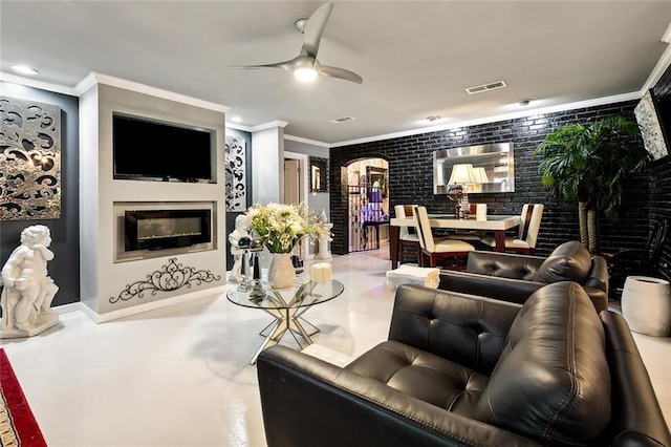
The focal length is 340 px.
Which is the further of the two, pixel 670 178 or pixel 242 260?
pixel 242 260

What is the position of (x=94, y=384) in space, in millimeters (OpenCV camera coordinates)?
(-1551, 1037, 2219)

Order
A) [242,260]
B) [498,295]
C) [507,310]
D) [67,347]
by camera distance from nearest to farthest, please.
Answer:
[507,310] → [498,295] → [67,347] → [242,260]

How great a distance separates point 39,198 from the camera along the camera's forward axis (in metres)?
3.45

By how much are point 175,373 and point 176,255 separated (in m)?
1.99

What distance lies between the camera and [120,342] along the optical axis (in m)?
2.89

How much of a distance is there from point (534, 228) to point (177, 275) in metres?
4.35

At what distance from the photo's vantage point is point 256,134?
570cm

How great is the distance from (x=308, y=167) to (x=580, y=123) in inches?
176

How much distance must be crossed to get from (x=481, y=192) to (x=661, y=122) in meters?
2.53

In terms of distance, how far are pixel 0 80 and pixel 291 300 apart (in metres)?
3.56

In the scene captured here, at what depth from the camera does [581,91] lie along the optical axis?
4066 millimetres

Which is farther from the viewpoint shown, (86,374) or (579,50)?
(579,50)

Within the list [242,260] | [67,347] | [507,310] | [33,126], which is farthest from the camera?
[242,260]

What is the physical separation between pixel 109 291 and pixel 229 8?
2896mm

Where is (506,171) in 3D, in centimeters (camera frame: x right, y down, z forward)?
(260, -79, 521)

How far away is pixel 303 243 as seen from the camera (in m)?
6.72

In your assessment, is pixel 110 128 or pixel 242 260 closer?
pixel 110 128

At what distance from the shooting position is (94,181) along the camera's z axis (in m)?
3.42

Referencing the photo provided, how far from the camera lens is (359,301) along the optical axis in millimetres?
3979

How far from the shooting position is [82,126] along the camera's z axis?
3.67 meters

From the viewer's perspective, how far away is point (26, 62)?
304 centimetres

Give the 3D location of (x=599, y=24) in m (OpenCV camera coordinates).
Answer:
(1.95, -1.47, 2.54)
